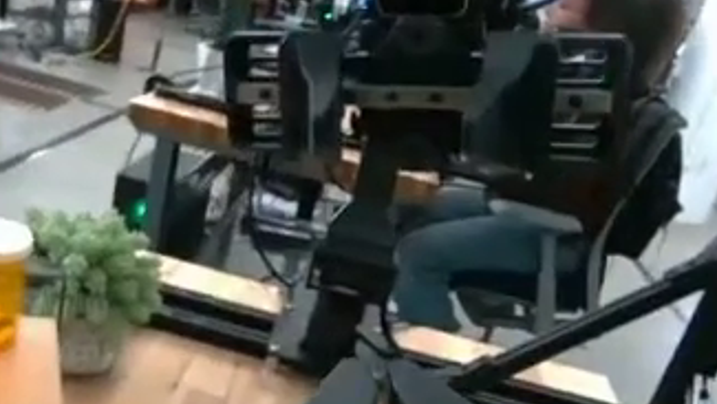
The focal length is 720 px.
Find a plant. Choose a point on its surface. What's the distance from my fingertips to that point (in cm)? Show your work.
Where the fingertips would meet: at (390, 396), depth ≈ 11.0 cm
Plant: at (102, 294), depth ≈ 60.4 cm
Ahead = object depth - fingertip depth = 60.4 - 11.0 = 49.4 cm
Right of the fingertips ≈ -19.7 cm
Down from the fingertips ≈ 0.1 cm
Straight-line distance = √(ahead² + right² + down²) = √(49.4² + (-19.7)² + 0.1²) = 53.2 cm
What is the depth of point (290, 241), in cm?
271.2
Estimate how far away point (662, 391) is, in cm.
73.6
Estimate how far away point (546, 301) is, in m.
1.789
